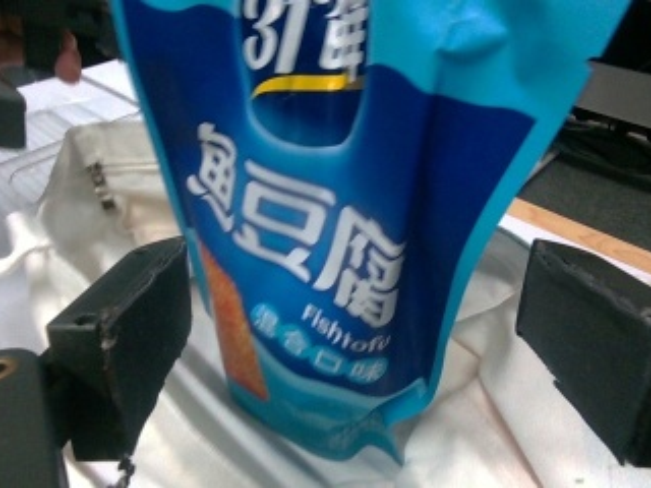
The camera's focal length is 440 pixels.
Euclidean pixel (210, 425)–pixel (31, 279) (inches)	4.4
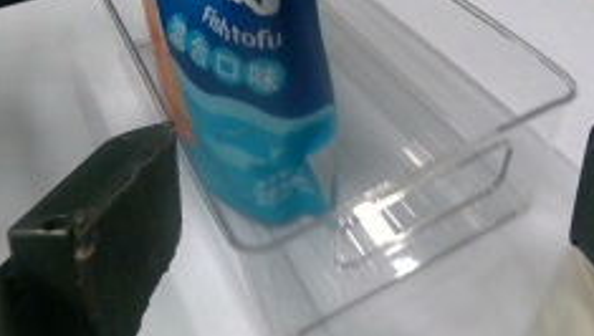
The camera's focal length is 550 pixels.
Euclidean pixel (145, 198)–pixel (468, 66) (inches)	12.4
